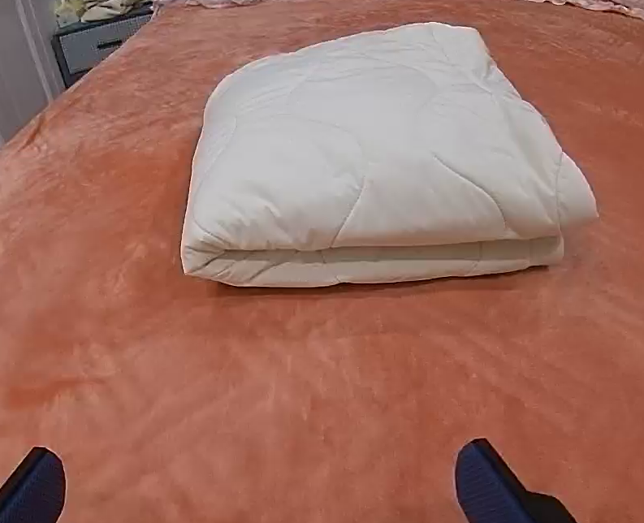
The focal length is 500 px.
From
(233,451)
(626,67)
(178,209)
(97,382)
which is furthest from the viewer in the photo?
(626,67)

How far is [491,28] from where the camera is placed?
2.925 ft

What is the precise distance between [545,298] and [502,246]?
0.154 ft

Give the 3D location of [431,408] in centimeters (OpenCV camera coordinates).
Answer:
(6.0, 7.7, 25.6)

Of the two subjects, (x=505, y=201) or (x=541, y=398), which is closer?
(x=541, y=398)

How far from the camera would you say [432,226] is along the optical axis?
0.959 ft

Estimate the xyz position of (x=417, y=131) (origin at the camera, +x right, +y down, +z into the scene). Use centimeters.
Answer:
(6.1, -8.3, 30.7)

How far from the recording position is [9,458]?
8.93 inches

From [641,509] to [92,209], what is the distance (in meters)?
0.49

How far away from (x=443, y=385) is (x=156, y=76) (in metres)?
0.71

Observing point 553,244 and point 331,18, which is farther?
point 331,18

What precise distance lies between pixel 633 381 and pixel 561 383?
52 millimetres

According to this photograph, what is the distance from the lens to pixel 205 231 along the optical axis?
11.68 inches

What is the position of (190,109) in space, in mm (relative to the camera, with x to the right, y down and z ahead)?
(-168, -203, 622)

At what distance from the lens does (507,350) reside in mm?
283

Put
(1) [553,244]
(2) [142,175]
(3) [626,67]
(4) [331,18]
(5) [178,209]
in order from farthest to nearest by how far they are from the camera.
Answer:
(4) [331,18]
(3) [626,67]
(2) [142,175]
(5) [178,209]
(1) [553,244]

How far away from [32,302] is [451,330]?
0.993 ft

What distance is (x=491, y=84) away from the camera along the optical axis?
36.3cm

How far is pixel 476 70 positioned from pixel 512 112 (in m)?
0.08

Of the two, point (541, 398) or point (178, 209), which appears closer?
point (541, 398)

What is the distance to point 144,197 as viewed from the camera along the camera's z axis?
1.462ft

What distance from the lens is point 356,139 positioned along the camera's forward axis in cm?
30.7

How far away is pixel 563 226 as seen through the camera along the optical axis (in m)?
0.29
